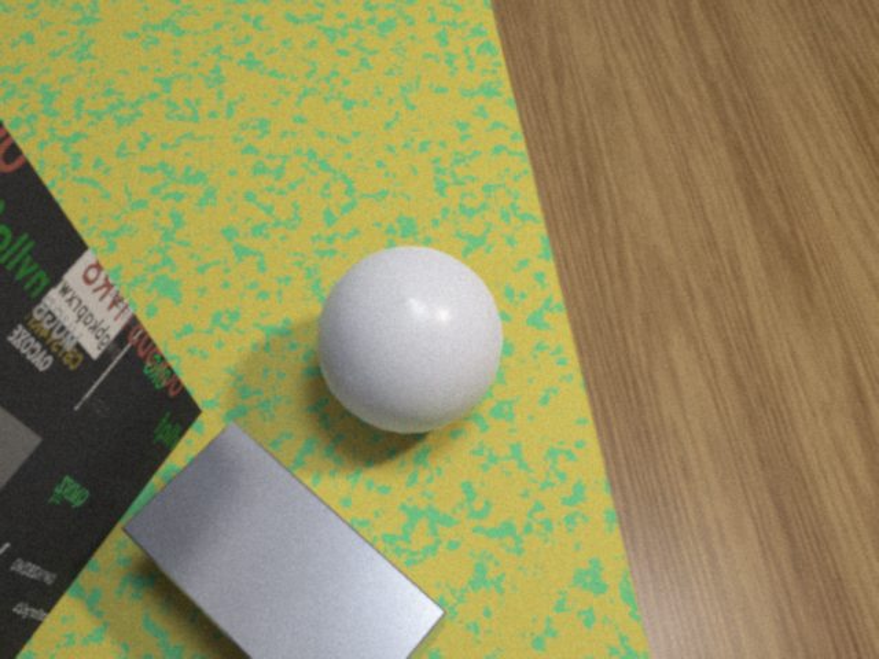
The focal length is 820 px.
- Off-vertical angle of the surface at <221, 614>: 89°
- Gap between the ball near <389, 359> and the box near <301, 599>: 1.2 in
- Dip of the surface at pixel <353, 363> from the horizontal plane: 51°
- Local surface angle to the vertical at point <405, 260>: 61°
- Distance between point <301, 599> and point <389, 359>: 3.1 in
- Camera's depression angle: 63°
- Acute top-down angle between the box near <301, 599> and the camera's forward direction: 50°
